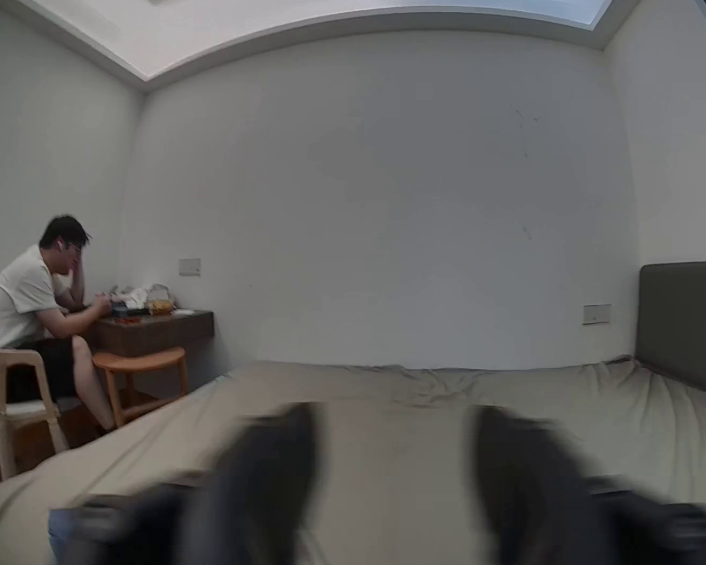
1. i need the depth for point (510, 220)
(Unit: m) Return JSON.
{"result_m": 1.247}
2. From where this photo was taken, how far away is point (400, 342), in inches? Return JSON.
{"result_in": 54.2}
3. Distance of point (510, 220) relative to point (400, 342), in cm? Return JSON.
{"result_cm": 76.5}
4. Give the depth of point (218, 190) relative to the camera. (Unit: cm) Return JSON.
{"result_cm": 158.2}
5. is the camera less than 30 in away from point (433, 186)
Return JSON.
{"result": false}
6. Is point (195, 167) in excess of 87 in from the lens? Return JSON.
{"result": false}
